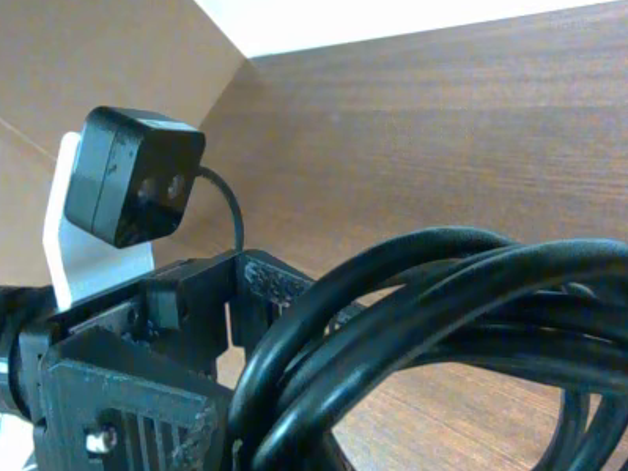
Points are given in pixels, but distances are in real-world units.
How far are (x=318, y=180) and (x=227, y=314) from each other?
481 millimetres

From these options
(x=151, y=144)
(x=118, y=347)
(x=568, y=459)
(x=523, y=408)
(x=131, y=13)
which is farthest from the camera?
(x=131, y=13)

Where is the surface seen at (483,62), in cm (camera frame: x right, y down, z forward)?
(20.6, -21.2, 64.6)

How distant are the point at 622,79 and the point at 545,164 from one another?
0.111 meters

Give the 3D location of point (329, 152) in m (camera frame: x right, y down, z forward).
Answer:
(0.020, -0.118, 0.728)

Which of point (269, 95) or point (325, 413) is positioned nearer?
point (325, 413)

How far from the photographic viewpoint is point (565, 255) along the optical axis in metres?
0.073

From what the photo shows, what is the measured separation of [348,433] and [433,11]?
1.841 feet

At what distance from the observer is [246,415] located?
7.0 cm

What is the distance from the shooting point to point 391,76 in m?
0.741

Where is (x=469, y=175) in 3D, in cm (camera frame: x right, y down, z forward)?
(16.4, -6.4, 56.2)

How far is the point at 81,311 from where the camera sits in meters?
0.170

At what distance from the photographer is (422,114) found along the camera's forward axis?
0.659 m

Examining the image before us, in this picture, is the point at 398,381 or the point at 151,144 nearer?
the point at 151,144

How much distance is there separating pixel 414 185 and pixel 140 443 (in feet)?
1.669

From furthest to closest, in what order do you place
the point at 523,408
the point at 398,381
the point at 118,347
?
the point at 398,381, the point at 523,408, the point at 118,347

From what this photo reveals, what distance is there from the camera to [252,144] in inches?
34.06

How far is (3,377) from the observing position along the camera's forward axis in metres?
0.185

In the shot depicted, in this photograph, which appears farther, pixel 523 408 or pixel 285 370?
pixel 523 408

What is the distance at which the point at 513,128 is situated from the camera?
56.1 centimetres

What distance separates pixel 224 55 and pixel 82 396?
0.997 m

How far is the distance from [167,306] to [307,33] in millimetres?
800

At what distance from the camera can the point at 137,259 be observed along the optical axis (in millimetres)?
209
